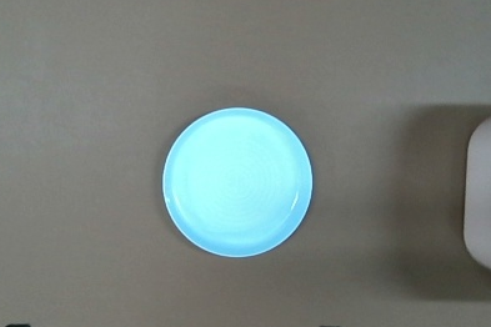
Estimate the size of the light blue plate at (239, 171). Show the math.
Real size ~ 18.6 cm
Edge pixels: (237, 107), (237, 256)
Apparent size = 256 - 107 = 149 px
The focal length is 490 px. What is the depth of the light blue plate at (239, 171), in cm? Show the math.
Distance from the camera = focal length * real size / apparent size = 490 * 18.6 / 149 = 61.2 cm
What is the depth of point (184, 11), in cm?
61.0
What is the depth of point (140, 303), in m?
0.624
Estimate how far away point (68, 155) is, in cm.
61.3
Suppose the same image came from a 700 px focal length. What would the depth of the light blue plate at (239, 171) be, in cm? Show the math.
Distance from the camera = focal length * real size / apparent size = 700 * 18.6 / 149 = 87.4 cm
